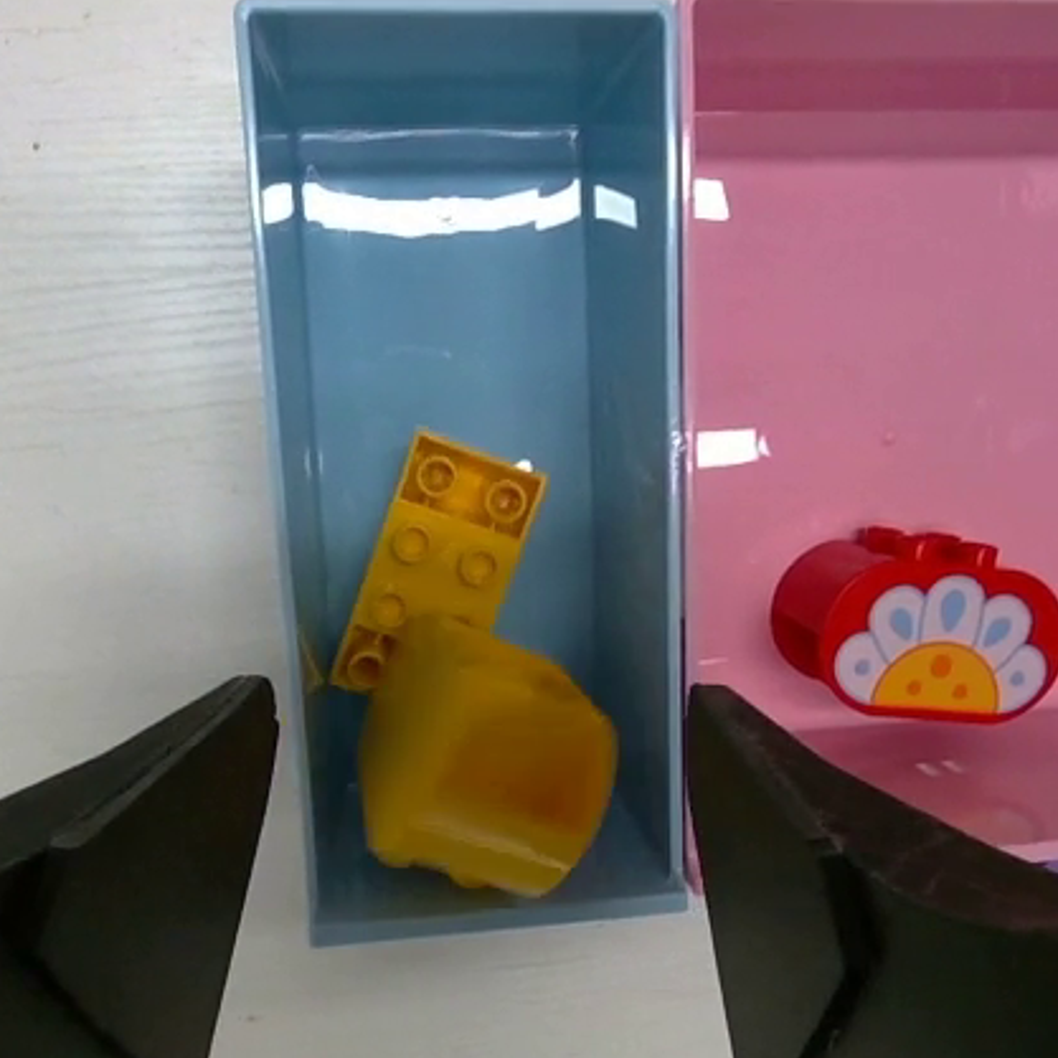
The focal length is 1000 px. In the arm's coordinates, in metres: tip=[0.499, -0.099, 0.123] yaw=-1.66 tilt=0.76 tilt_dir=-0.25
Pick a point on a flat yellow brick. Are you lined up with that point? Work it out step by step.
Flat yellow brick: pixel (442, 546)
Going straight down, the gripper lands at: (457, 663)
Gap right in the image ~ 0.001 m
Gap up in the image ~ 0.017 m
Image right, in the arm's axes = (cos(yaw), sin(yaw)) = (cos(-1.66), sin(-1.66)) = (-0.089, -0.996)
Image up, in the arm's axes = (-sin(yaw), cos(yaw)) = (0.996, -0.089)
Move = gap right * image right + gap up * image up = 0.001 * (-0.089, -0.996) + 0.017 * (0.996, -0.089) = (0.017, -0.003) m
Goal = tip + move = (0.499, -0.099) + (0.017, -0.003) = (0.516, -0.102) m
Distance to move = sqrt(0.017**2 + (-0.003)**2) = 0.017 m
Lined up (within 0.02 m)? 0.017 < 0.02, so yes
